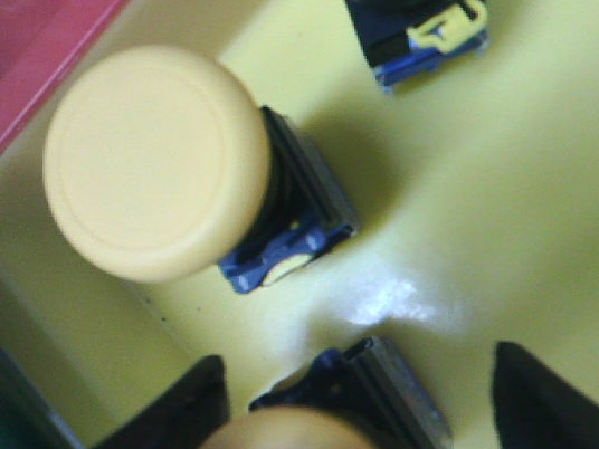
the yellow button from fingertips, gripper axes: Left: 34 millimetres, up: 54 millimetres and back: 11 millimetres.
